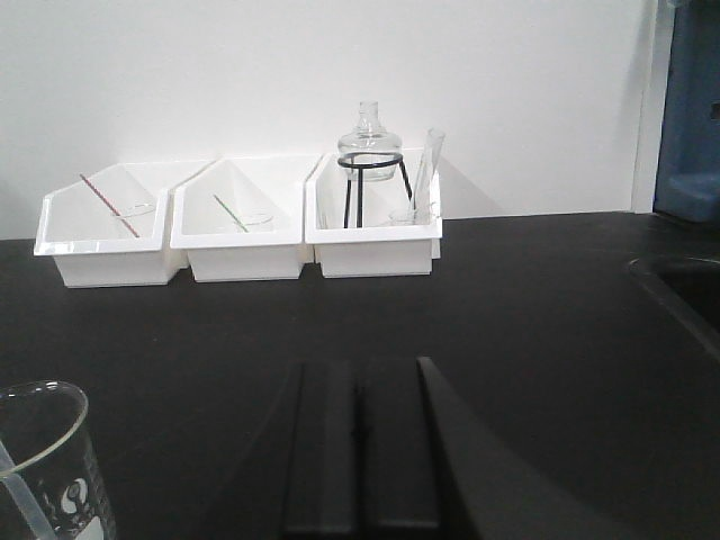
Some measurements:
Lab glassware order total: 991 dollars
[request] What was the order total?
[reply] The order total was 991 dollars.
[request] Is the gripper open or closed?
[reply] Closed
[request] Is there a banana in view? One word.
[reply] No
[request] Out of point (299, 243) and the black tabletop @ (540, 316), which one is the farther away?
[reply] point (299, 243)
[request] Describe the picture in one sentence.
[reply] A dark gripper points across a black tabletop toward three white bins holding clear glassware and thin coloured sticks, with a clear beaker at the lower left.
